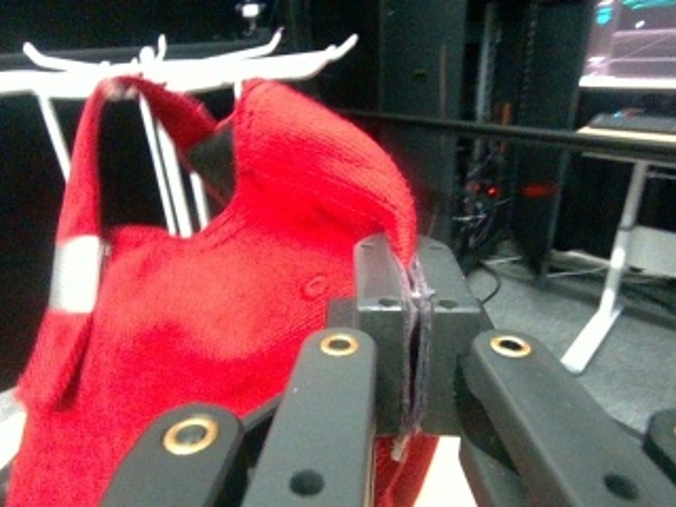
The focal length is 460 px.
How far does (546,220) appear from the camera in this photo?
1763 mm

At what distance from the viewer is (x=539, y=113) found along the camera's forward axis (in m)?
1.72

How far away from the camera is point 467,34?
1.82 m

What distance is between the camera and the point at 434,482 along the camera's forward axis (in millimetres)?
461

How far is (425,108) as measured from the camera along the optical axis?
156.4 cm

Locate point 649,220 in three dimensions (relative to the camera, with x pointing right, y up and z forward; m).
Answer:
(1.229, 0.130, 1.762)

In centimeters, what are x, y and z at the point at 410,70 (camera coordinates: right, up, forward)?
(24.8, 62.1, 154.8)

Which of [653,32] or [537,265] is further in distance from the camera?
[537,265]

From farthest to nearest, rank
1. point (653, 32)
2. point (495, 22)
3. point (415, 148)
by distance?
point (495, 22) → point (415, 148) → point (653, 32)

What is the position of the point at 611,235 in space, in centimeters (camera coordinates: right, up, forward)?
(120.1, 7.9, 196.9)

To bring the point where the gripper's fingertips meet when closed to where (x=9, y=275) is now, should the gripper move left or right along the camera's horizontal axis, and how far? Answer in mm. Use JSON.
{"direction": "left", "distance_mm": 544}

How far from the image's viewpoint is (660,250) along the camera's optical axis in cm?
150.2

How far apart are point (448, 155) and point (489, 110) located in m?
0.55

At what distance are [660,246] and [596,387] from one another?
532 millimetres

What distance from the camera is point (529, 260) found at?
1974 mm

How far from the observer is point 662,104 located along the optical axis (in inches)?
53.63

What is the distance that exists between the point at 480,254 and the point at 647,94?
92.8 centimetres

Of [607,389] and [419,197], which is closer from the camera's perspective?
[607,389]

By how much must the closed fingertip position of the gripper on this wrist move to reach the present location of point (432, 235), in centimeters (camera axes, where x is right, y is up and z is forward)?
(36.1, 7.8, 169.9)

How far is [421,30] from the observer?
1479 mm

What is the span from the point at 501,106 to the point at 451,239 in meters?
0.68

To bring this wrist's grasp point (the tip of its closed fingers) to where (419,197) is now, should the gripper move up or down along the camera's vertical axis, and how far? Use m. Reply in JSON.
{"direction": "up", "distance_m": 0.222}

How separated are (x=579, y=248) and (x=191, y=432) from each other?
231.1cm

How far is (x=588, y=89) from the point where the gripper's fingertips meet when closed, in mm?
1621

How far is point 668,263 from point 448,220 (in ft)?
2.45

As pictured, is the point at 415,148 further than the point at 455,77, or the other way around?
the point at 415,148

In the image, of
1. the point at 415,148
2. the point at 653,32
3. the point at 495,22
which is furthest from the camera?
the point at 495,22
